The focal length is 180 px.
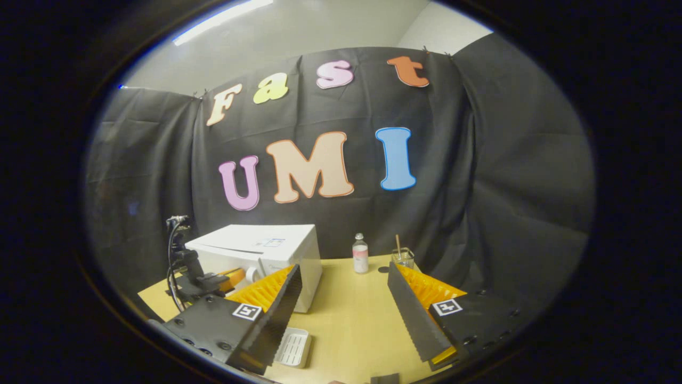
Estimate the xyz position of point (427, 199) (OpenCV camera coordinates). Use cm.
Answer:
(37.4, 1.8, 67.9)

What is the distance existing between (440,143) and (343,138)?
43.5 centimetres

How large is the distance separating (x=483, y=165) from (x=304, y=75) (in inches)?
40.45

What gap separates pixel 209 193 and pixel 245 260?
0.77 m

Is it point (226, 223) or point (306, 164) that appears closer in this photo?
point (306, 164)

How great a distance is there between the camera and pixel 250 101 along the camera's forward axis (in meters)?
0.71

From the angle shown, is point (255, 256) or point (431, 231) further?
point (431, 231)

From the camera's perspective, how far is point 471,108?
563 mm

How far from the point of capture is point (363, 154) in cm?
69.1

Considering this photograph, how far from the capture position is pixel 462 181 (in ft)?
2.12

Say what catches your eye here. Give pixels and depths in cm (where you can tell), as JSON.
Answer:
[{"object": "white tray", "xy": [294, 346]}, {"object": "oven", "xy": [261, 253], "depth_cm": 37.9}, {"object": "glass", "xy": [403, 257]}, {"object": "small bottle", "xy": [360, 254], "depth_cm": 60.4}]

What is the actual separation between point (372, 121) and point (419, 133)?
216 millimetres

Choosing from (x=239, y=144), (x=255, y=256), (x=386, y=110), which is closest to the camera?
(x=255, y=256)

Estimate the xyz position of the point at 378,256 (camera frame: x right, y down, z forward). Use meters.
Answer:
(0.167, 0.321, 0.734)

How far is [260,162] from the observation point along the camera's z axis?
744 millimetres

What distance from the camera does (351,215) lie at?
732mm

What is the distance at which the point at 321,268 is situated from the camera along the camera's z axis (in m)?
0.63

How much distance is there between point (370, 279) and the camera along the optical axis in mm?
565
